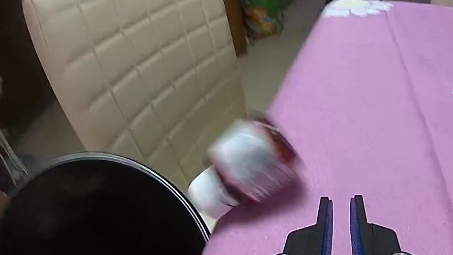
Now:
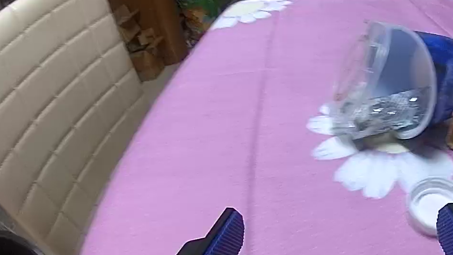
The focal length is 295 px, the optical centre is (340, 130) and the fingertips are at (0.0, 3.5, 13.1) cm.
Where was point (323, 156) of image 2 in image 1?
out of view
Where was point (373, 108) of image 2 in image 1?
out of view
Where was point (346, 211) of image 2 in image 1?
out of view
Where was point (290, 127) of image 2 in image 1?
[439, 93]
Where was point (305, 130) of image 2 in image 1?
[452, 96]
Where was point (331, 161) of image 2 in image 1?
out of view
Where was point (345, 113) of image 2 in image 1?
out of view
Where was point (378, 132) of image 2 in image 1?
out of view
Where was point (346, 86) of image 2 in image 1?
out of view
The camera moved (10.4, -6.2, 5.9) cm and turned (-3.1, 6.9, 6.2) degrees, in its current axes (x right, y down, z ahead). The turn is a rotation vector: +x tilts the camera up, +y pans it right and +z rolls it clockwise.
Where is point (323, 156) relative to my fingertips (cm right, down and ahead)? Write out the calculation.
In image 1: out of view, so can't triangulate
Depth by eye ≈ 21.9 cm
Right of the camera = (x − centre x) × depth / focal length = (323 − 340) × 21.9 / 295 = -1.3 cm
Down from the camera = (y − centre y) × depth / focal length = (156 − 130) × 21.9 / 295 = 1.9 cm
From the fingertips = (right, down, depth) − fingertips = (-1.3, 1.9, 21.9) − (0.0, 3.5, 13.1) = (-1.3, -1.6, 8.8) cm
Between the fingers? no
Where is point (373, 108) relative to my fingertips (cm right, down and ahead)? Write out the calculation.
In image 1: out of view, so can't triangulate
Depth by eye ≈ 20.7 cm
Right of the camera = (x − centre x) × depth / focal length = (373 − 340) × 20.7 / 295 = 2.3 cm
Down from the camera = (y − centre y) × depth / focal length = (108 − 130) × 20.7 / 295 = -1.5 cm
From the fingertips = (right, down, depth) − fingertips = (2.3, -1.5, 20.7) − (0.0, 3.5, 13.1) = (2.3, -5.0, 7.6) cm
Between the fingers? no
